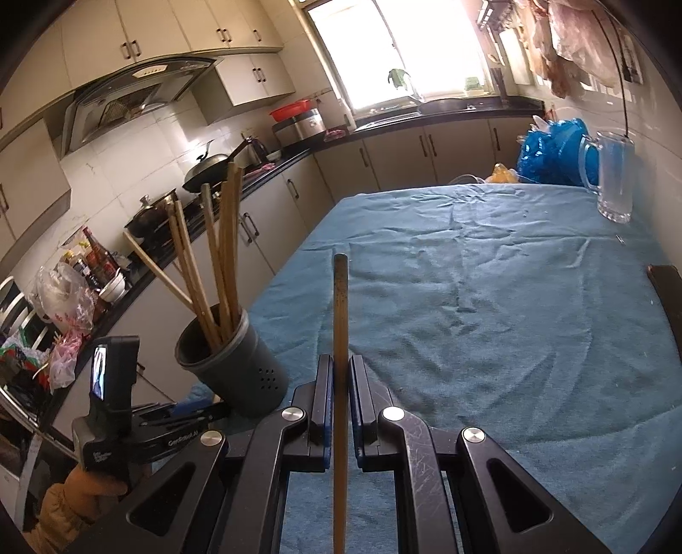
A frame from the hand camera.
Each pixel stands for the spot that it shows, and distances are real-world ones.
* **the point at (x=312, y=438) to the point at (x=390, y=483) straight line:** 5.6 inches.
* **closer to camera (the point at (x=312, y=438) vs the point at (x=545, y=290)):** The point at (x=312, y=438).
* **line length the point at (x=339, y=234) to the point at (x=210, y=235):** 12.1 inches.
* **the point at (x=390, y=483) depth from viewpoint:** 6.3 inches.
* **depth at the point at (x=339, y=234):** 19.4 inches.
* **camera depth of the point at (x=226, y=277):** 8.3 inches.
* **viewer distance to the point at (x=210, y=235):** 8.5 inches.
